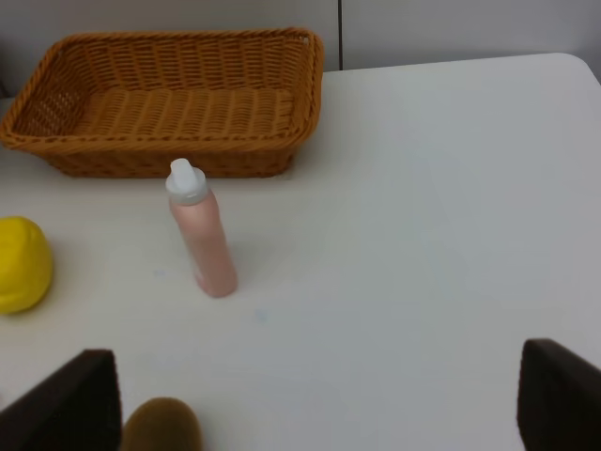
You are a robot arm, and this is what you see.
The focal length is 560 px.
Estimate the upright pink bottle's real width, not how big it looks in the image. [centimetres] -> 2.9 centimeters
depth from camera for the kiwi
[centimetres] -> 35.1 centimeters
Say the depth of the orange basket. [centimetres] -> 52.7 centimeters
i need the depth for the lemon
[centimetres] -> 43.6 centimeters
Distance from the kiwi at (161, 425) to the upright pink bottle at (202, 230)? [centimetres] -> 13.1 centimeters
